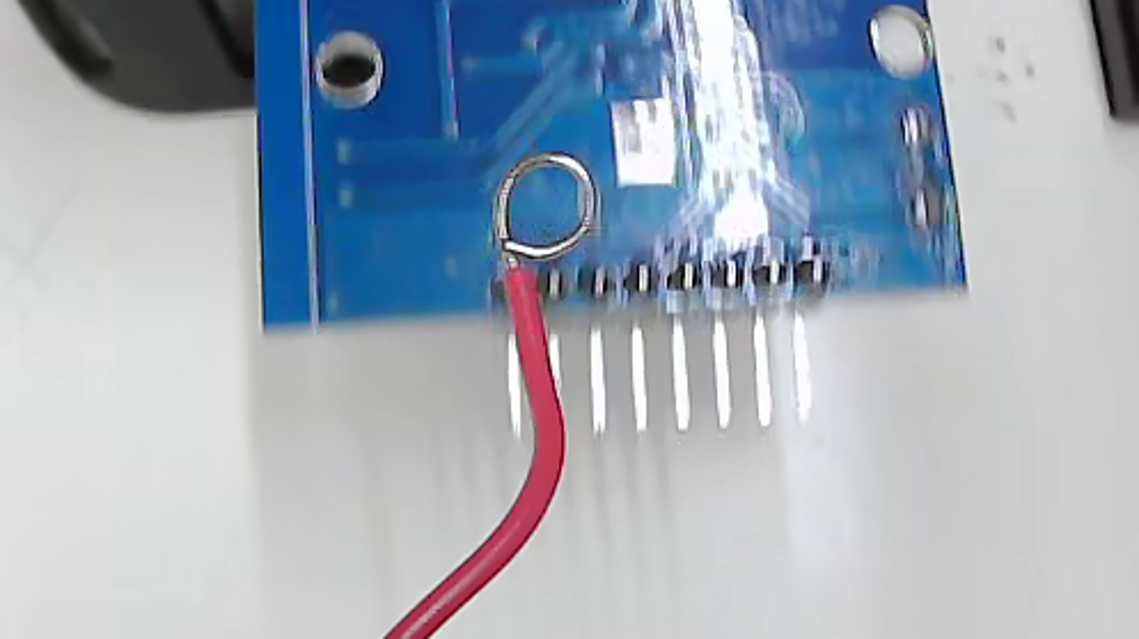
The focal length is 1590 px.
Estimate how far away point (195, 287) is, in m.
0.274
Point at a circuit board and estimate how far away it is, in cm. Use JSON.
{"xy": [677, 5], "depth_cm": 19.2}
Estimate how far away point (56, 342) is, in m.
0.274
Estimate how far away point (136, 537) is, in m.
0.268
